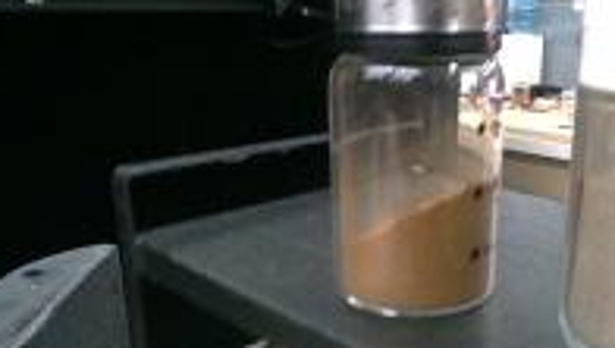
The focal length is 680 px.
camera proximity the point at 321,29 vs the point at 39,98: The point at 39,98.
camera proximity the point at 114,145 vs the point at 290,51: The point at 114,145.
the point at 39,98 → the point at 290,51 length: 0.5 meters.
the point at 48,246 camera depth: 1.3 meters.
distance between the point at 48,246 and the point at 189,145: 0.3 meters.
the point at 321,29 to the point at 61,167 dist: 0.6 meters.
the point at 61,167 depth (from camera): 1.3 meters.
